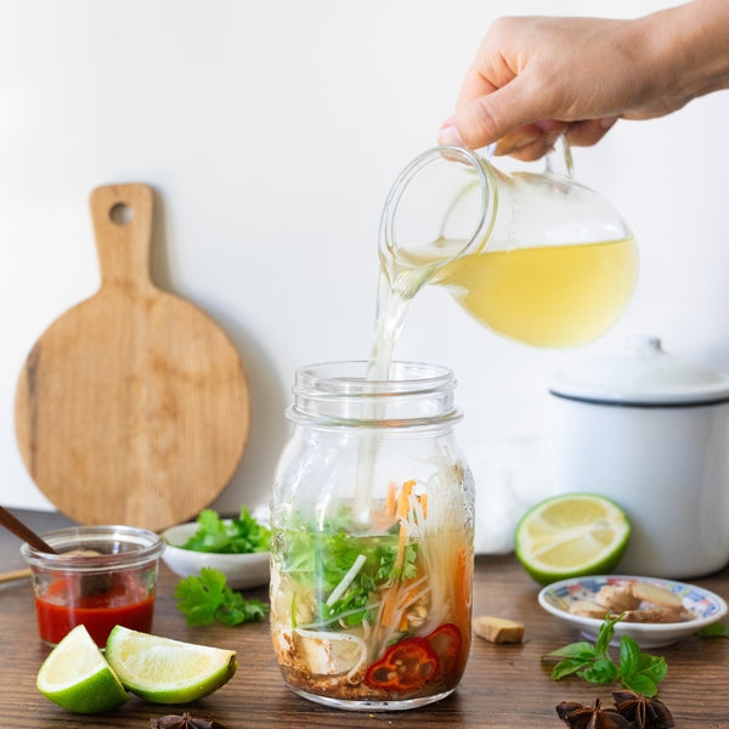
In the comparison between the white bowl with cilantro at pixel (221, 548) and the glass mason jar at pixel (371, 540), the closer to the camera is the glass mason jar.
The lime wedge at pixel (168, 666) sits 69.1 cm from the camera.
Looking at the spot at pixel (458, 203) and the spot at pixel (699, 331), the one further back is the spot at pixel (699, 331).
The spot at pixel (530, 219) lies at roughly 73.3 cm from the camera.
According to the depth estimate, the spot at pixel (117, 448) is 101.0 cm from the camera.
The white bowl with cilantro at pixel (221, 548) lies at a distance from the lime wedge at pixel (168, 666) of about 16.8 cm.
